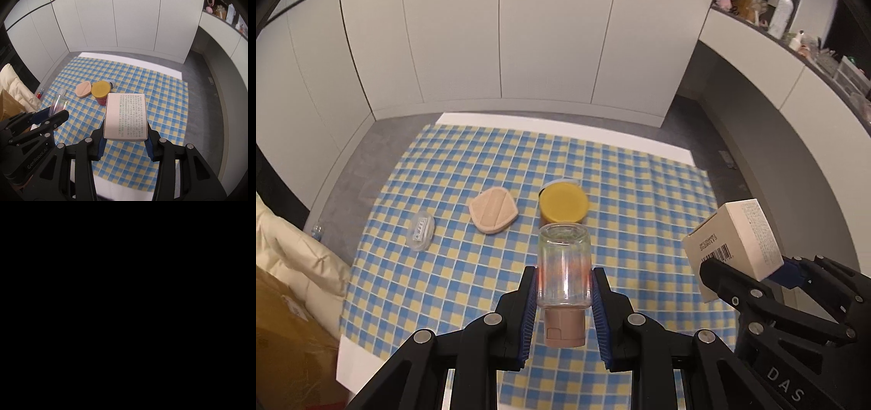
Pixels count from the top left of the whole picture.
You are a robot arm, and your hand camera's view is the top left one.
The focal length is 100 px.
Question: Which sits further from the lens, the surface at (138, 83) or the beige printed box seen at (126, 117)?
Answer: The surface at (138, 83) is further away.

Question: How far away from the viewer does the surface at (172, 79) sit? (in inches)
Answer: The camera is 13.6 inches from the surface at (172, 79).

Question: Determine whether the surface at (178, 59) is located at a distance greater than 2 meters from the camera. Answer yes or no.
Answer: no

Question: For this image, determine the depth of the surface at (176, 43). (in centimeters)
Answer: It's about 83.9 centimeters away.

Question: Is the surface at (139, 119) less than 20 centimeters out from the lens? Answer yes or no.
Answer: yes

